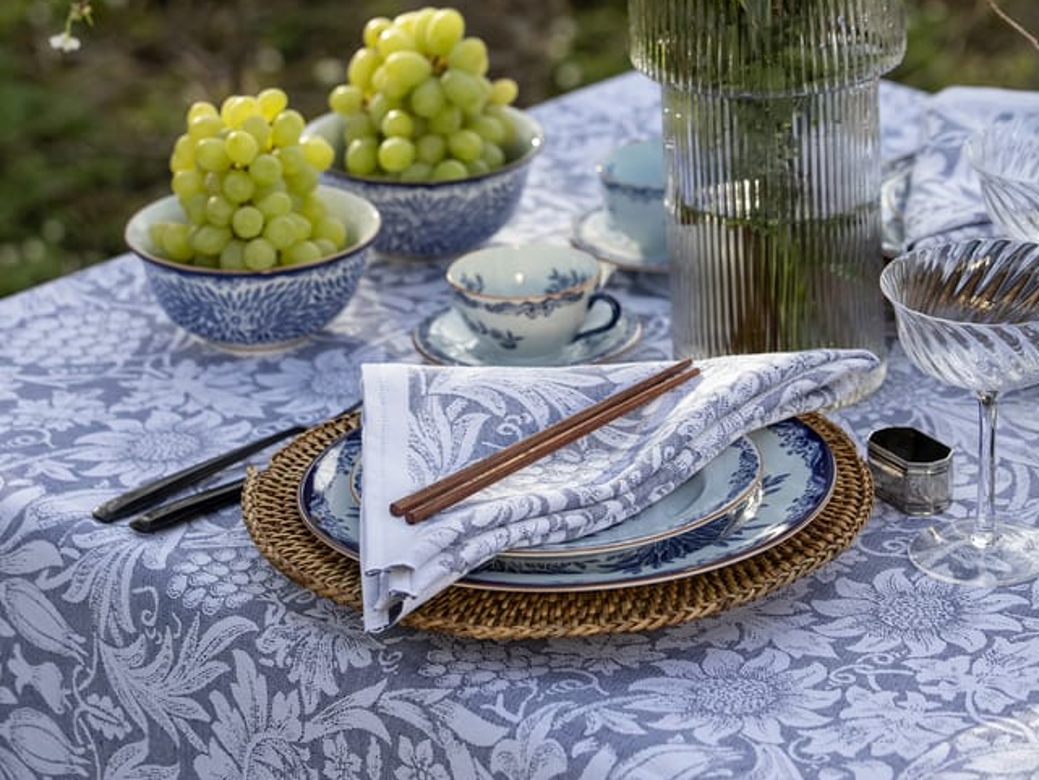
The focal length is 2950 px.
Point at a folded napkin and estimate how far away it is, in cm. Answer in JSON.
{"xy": [568, 477], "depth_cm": 152.3}
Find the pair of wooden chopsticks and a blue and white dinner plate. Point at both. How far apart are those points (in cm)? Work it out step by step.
Pair of wooden chopsticks: at (540, 445), depth ≈ 154.2 cm
Blue and white dinner plate: at (619, 566), depth ≈ 147.5 cm
Gap in the image plane ≈ 6.7 cm
Depth gap = 154.2 - 147.5 = 6.7 cm
Straight-line distance = √(gap in the image plane² + depth gap²) = √(6.7² + 6.7²) = 9.5 cm
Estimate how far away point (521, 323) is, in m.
1.770
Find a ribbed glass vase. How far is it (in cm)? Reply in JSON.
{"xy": [769, 107], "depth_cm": 167.5}
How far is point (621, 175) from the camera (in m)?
1.963
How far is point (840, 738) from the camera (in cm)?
138.8
